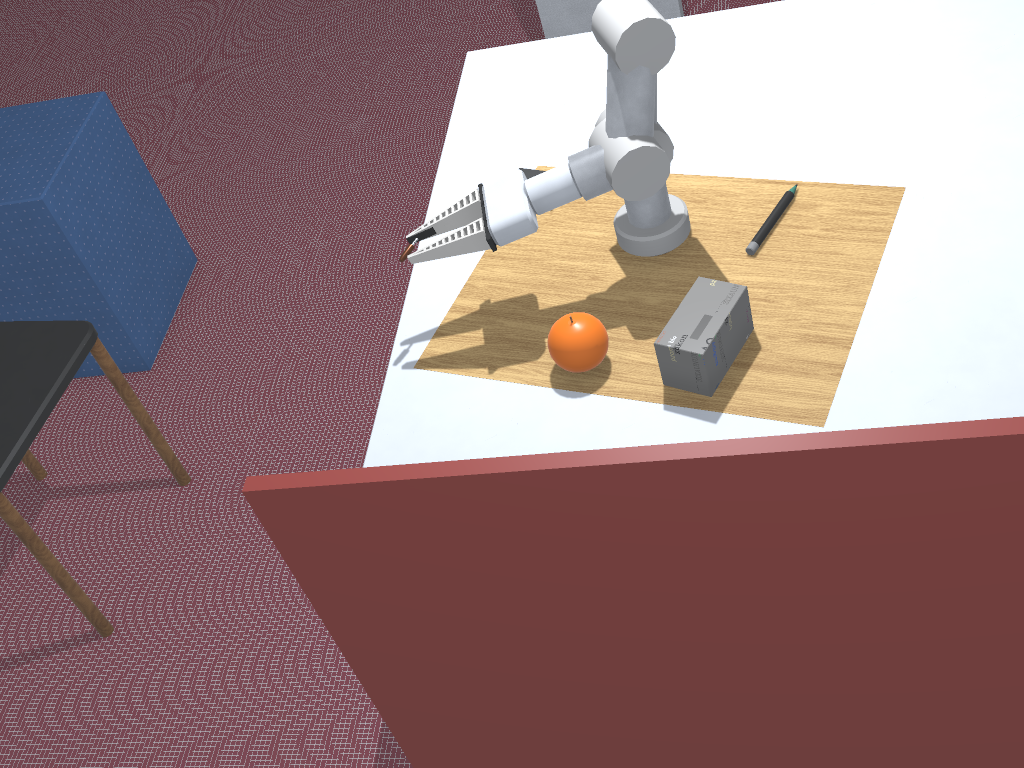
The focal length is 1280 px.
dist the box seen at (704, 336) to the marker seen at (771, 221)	0.9 feet
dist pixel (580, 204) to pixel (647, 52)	1.2 feet
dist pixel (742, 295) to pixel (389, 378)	1.6 feet
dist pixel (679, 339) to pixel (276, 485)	1.7 feet
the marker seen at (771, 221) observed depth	5.6 feet
